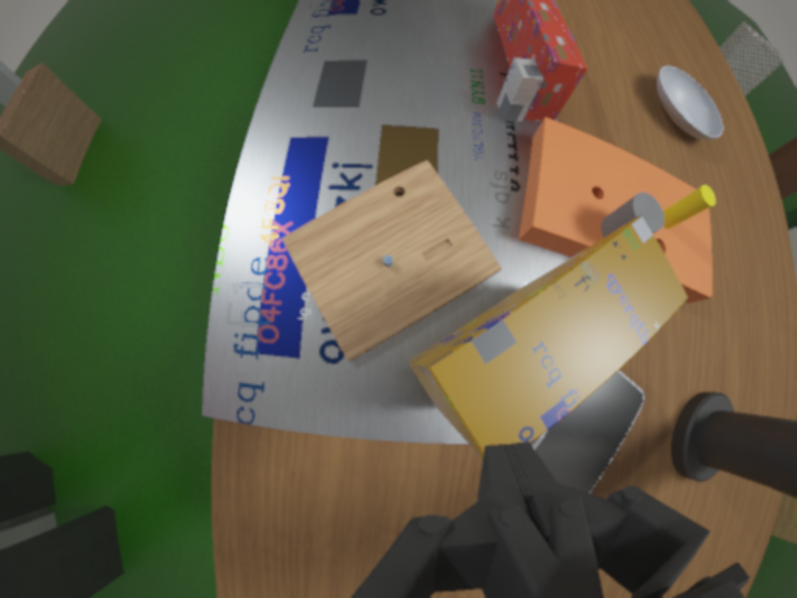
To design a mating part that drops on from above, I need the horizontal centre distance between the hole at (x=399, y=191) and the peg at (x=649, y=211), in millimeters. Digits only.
176

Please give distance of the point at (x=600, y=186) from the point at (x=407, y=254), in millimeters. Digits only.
171

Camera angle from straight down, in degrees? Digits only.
10

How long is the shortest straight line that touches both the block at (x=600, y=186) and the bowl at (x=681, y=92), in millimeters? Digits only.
92

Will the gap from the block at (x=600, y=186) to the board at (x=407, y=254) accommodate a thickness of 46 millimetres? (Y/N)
N

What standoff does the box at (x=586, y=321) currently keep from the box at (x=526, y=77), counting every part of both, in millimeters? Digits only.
158

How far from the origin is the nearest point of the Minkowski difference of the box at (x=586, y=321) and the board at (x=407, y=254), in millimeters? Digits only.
20

